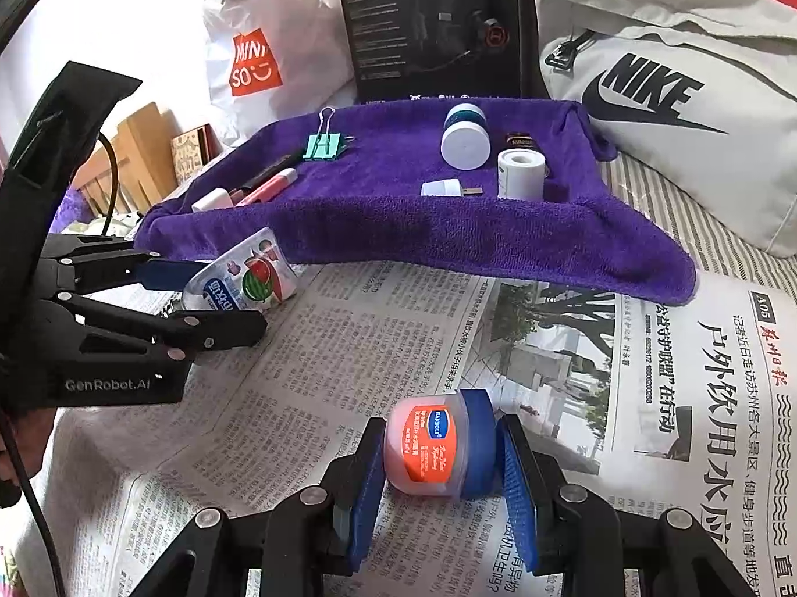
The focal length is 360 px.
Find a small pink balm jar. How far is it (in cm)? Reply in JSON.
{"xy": [438, 438], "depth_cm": 10.5}
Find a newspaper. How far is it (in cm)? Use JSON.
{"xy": [703, 409], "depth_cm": 11.5}
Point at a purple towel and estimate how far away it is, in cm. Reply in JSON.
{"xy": [357, 207], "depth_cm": 16.8}
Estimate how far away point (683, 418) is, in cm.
11.5
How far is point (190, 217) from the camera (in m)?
0.20
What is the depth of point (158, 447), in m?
0.12
